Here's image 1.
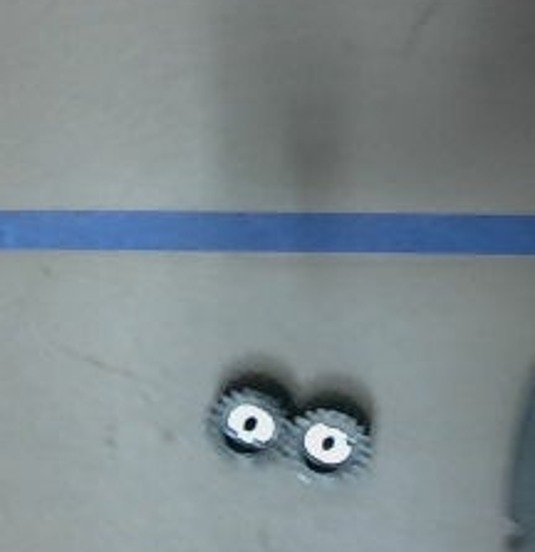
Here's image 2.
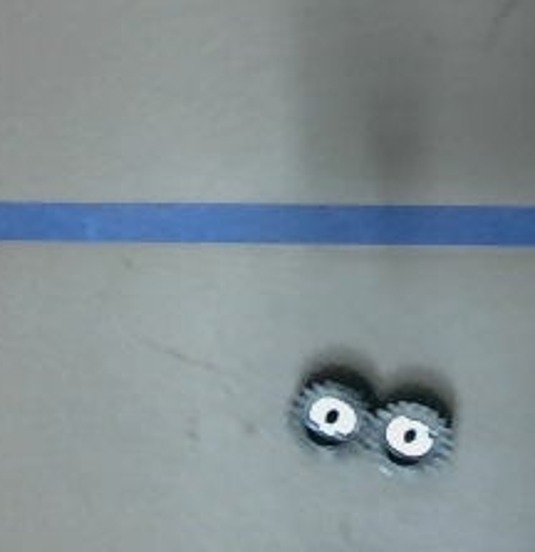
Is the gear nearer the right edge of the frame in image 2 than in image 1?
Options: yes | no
yes
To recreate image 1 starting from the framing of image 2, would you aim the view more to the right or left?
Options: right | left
right
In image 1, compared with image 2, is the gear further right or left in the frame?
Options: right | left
left
